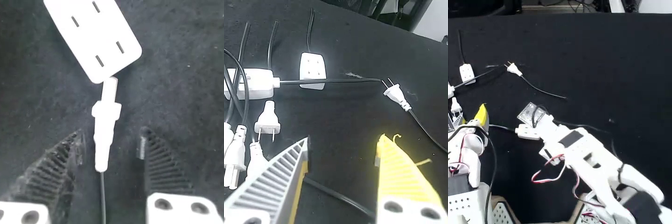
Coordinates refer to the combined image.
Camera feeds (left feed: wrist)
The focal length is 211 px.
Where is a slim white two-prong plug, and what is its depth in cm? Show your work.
Pixel: (106, 123)
Edges: (94, 164), (113, 77)
Apparent span = √((113 - 94)² + (164 - 77)²) = 89 px
Actual span ≈ 5.5 cm
Distance = focal length · actual span / apparent span = 211 · 5.5 / 89 = 13.0 cm
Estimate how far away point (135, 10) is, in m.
0.119
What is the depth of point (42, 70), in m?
0.123
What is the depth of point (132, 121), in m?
0.132
